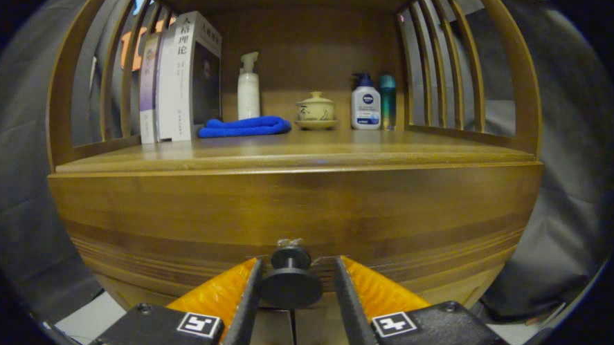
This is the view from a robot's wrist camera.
Prompt: Need the camera-distance difference: the white spray bottle at pixel 249,89 minus the spot at pixel 401,293.
(a) 32.3 cm
(b) 60.5 cm
(c) 17.3 cm
(d) 9.2 cm
Response: a

Prompt: Need the camera-distance difference: the small lidded ceramic pot at pixel 315,109 minus the folded blue cloth at pixel 244,126.
(a) 6.2 cm
(b) 3.2 cm
(c) 11.9 cm
Response: a

Prompt: Need the camera-distance difference: the white pump bottle at pixel 365,103 minus the wooden cabinet at pixel 295,212.
(a) 16.9 cm
(b) 29.9 cm
Response: b

